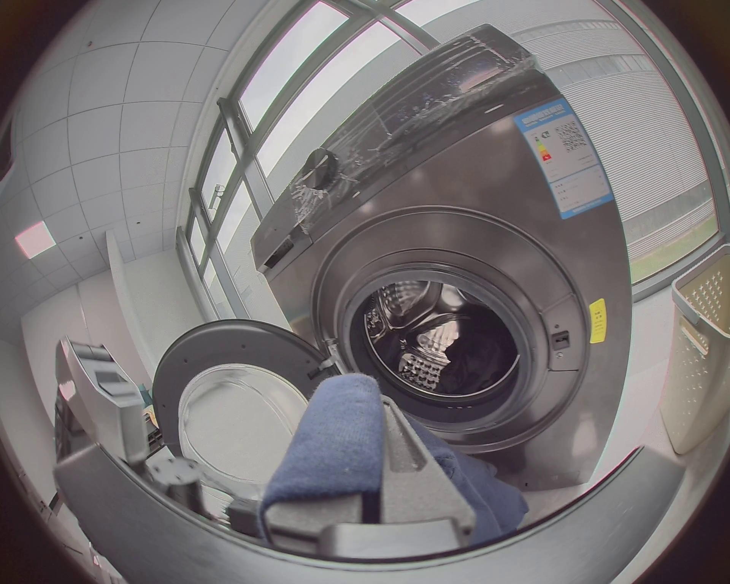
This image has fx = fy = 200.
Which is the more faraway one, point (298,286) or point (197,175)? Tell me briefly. Between point (298,286) and point (197,175), the more distant from the lens is point (197,175).
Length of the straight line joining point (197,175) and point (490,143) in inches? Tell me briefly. The distance of point (197,175) from point (490,143) is about 139.5 in.
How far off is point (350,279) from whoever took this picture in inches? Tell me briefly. Along the camera's viewing axis, point (350,279) is 12.5 in out.
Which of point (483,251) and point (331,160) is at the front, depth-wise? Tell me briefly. Measured from the camera, the closer of point (483,251) and point (331,160) is point (483,251).
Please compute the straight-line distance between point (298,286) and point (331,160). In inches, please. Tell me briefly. The real-world distance between point (298,286) and point (331,160) is approximately 9.7 in.
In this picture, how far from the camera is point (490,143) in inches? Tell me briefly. From the lens, point (490,143) is about 5.8 in away.
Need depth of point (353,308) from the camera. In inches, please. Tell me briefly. Relative to the camera, point (353,308) sits at a depth of 13.0 in.
